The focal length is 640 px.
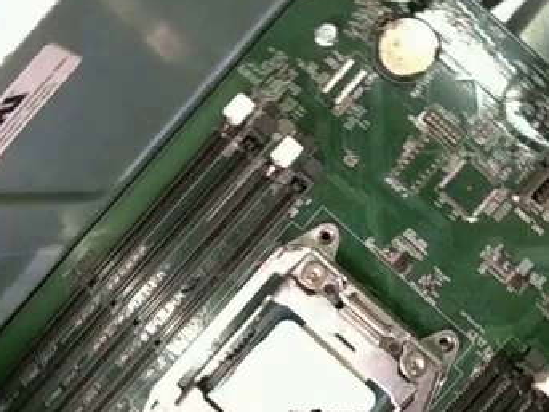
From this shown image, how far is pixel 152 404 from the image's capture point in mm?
223

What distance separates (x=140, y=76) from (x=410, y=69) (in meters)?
0.099

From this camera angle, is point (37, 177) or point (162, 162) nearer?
point (37, 177)

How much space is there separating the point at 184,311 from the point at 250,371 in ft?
0.100

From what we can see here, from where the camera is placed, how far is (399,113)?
0.717 feet

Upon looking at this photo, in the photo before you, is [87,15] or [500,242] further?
[500,242]

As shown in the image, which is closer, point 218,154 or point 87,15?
point 87,15

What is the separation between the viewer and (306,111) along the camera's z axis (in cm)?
21.9

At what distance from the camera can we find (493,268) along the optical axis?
219 mm

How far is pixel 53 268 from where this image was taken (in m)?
0.225

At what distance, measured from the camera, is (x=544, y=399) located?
0.697 feet

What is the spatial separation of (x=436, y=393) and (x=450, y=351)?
1.5 cm

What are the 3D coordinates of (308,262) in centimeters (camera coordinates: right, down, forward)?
(1.2, 1.9, 21.6)

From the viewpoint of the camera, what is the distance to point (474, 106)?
21.8cm

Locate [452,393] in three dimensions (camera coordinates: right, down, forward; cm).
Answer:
(6.2, 6.5, 22.1)

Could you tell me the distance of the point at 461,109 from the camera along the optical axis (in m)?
0.218

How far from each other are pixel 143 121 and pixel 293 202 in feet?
0.194

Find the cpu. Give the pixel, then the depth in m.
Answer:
(280, 380), 0.214 m
